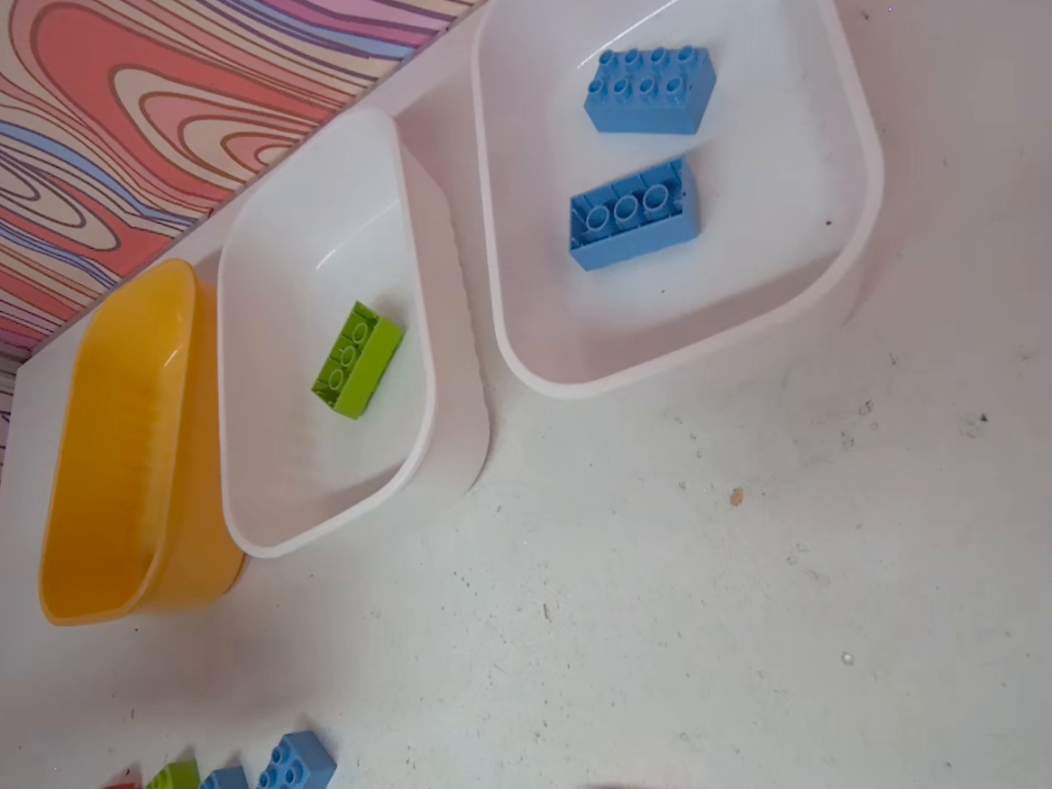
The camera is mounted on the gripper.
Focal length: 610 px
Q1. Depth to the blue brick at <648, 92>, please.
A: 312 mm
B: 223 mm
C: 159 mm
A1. A

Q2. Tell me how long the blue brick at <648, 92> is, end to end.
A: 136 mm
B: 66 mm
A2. B

